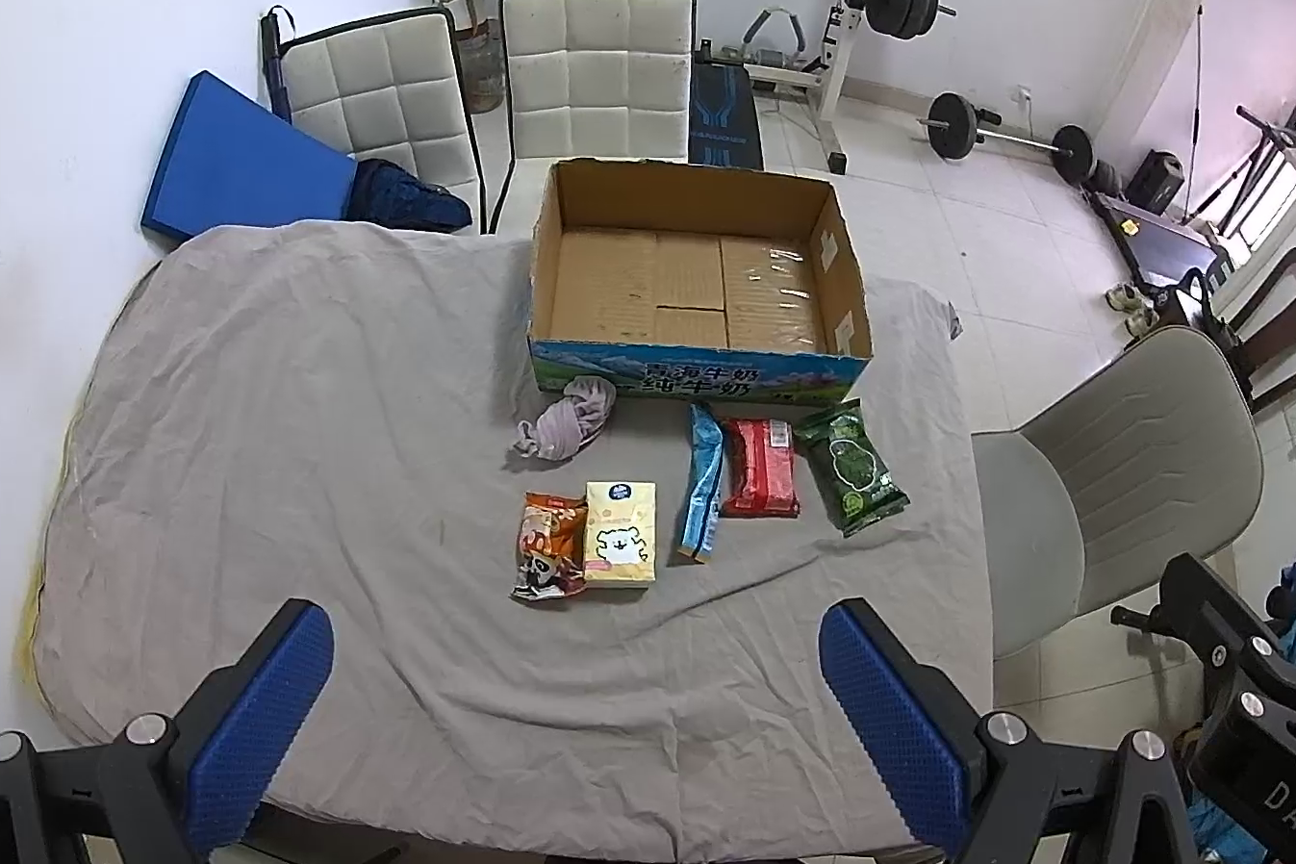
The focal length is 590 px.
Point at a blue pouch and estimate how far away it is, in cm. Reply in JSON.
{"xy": [703, 483], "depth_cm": 53.6}
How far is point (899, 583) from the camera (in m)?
0.502
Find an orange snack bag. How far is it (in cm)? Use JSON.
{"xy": [549, 547], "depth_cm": 50.4}
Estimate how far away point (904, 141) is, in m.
1.889
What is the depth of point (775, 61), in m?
1.860
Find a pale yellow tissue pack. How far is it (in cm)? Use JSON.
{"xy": [620, 538], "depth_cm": 49.6}
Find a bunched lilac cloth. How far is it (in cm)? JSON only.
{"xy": [567, 420], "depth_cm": 55.5}
